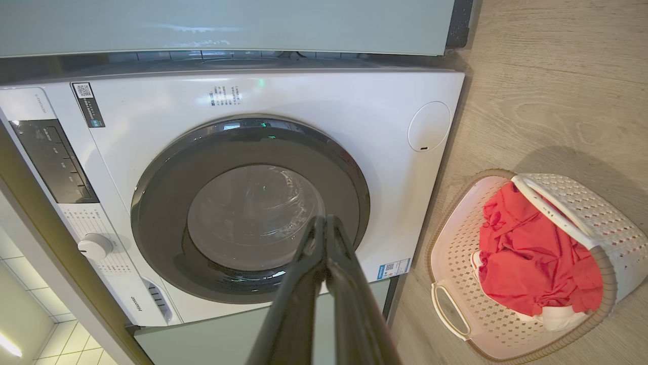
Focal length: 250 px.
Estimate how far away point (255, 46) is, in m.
0.41
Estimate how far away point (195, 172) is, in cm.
43.0
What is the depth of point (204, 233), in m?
0.54
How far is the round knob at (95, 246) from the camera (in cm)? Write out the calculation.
Real size ≈ 5.3 cm
Edges: (84, 236), (106, 256)
Size in the image = sqrt((106 - 84)^2 + (256 - 236)^2) = 30 px
Distance = focal length * real size / size in the image = 250 * 5.3 / 30 = 44.2 cm
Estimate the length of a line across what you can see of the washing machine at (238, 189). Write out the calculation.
Real size ≈ 80.4 cm
Edges: (50, 200), (435, 178)
Size in the image = sqrt((435 - 50)^2 + (200 - 178)^2) = 386 px
